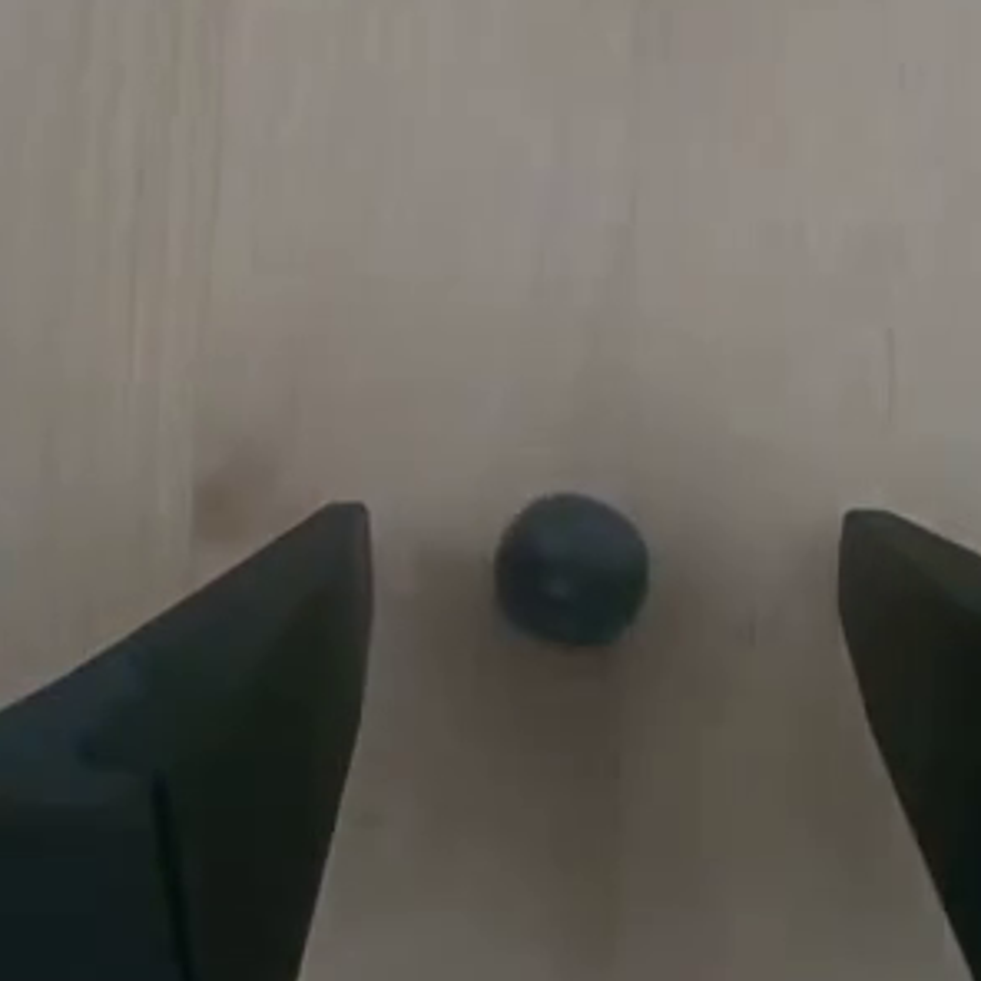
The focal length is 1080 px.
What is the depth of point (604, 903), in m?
0.12
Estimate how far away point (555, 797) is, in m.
0.12
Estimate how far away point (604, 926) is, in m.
0.12
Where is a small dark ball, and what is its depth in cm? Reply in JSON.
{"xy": [575, 561], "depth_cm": 11.6}
